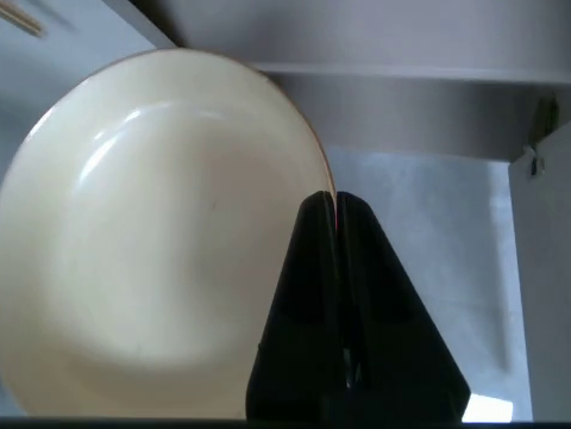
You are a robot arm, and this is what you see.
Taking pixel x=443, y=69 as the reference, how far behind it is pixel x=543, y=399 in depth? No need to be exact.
5 in
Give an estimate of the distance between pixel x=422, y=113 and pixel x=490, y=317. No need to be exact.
15 in
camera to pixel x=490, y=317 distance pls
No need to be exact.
27 in
